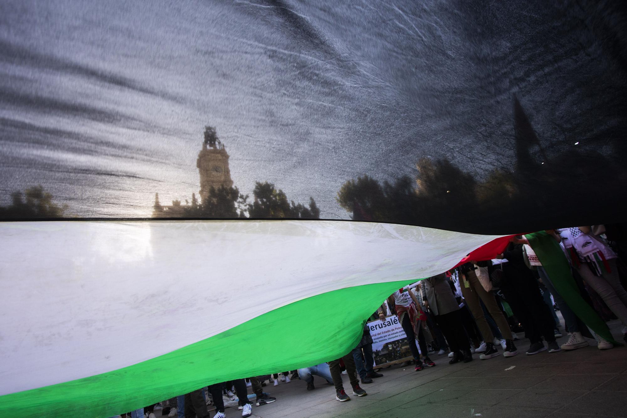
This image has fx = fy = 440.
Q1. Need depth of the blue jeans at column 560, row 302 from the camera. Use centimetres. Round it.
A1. The camera is 511cm from the blue jeans at column 560, row 302.

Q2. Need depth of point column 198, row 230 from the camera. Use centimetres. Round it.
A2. The camera is 225cm from point column 198, row 230.

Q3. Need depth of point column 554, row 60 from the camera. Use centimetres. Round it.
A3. The camera is 206cm from point column 554, row 60.

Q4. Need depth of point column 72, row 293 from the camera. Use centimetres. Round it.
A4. The camera is 217cm from point column 72, row 293.

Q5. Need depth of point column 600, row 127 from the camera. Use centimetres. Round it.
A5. The camera is 215cm from point column 600, row 127.

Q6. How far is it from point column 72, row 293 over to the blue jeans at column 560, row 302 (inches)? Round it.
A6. Around 199in, point to point.

